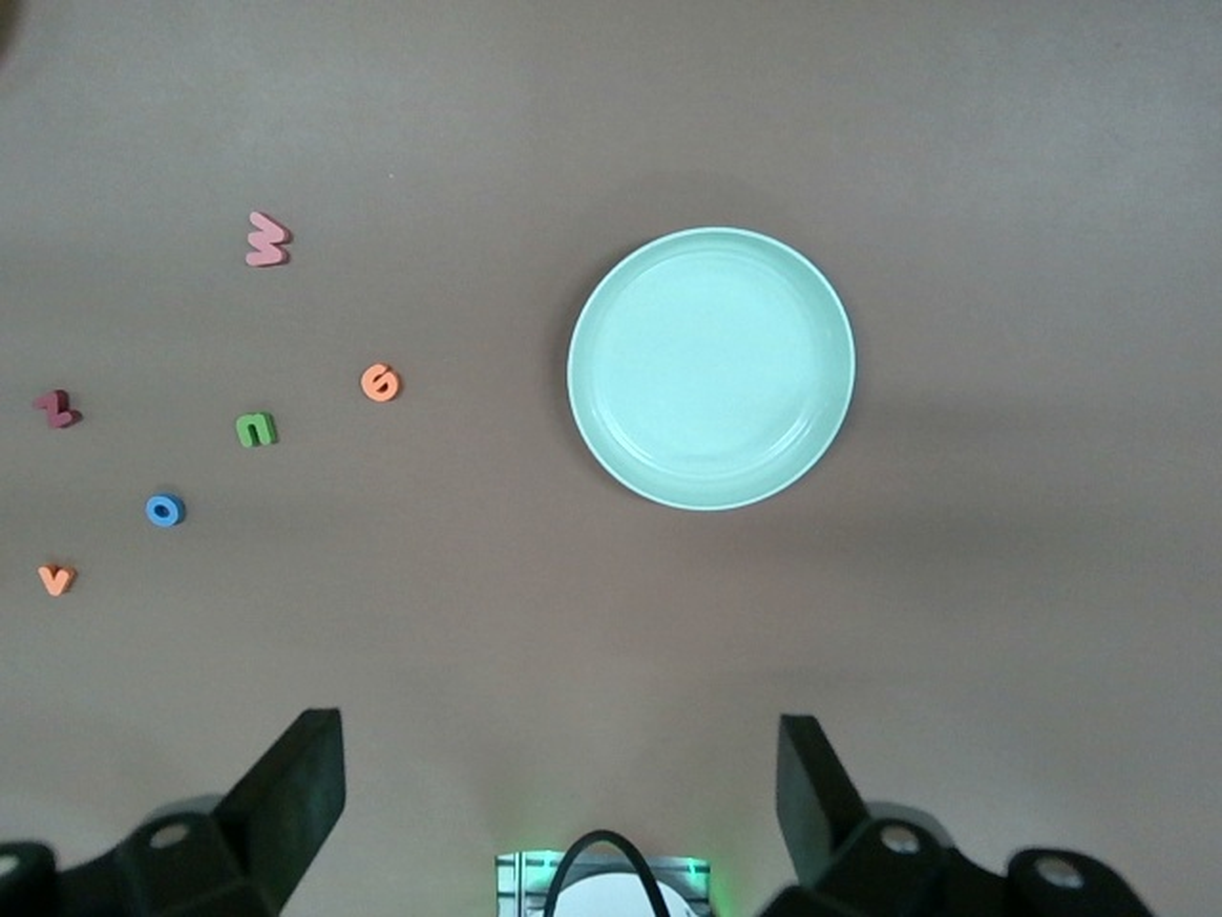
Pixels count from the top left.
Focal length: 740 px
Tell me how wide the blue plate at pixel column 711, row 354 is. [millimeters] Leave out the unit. 197
